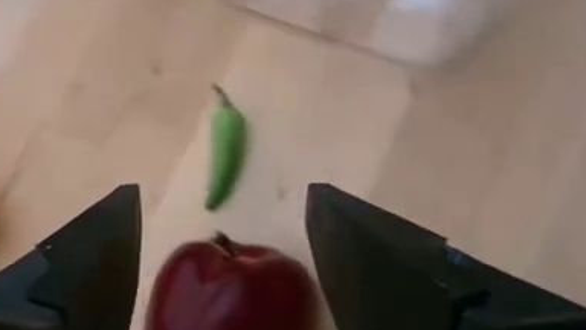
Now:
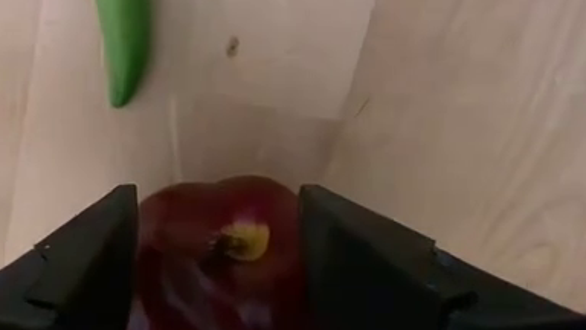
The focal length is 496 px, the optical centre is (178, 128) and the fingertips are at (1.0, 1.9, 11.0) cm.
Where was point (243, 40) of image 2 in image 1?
[288, 192]
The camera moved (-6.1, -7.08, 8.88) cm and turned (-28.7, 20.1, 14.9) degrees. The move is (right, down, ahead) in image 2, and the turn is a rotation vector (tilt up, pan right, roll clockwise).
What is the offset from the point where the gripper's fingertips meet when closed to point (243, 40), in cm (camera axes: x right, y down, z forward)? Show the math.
Same point in image 1: (288, 192)
Lens distortion: small
Without the rotation = (288, 192) rotated by (28.7, -20.1, -14.9) degrees = (90, -74)
Parallax in x = 90 − 243 = -153 px
Pixels from centre = 90 − 178 = -88 px
Depth = (focal length × move right − pixels from centre × move ahead) ÷ parallax = (496 × (-6.1) − (-88) × 8.88) ÷ (-153) = (-3025.6 − (-781.44)) ÷ (-153) = -2244.16 ÷ (-153) = 14.7 cm
Right of the camera = (x − centre x) × depth ÷ focal length = (243 − 178) × 14.7 ÷ 496 = 1.9 cm
Down from the camera = (y − centre y) × depth ÷ focal length = (40 − 128) × 14.7 ÷ 496 = -2.6 cm
Offset = (right, down, depth) − fingertips = (1.9, -2.6, 14.7) − (1.0, 1.9, 11.0) = (0.9, -4.5, 3.7) cm
Would closing now pinch that exact spot? no
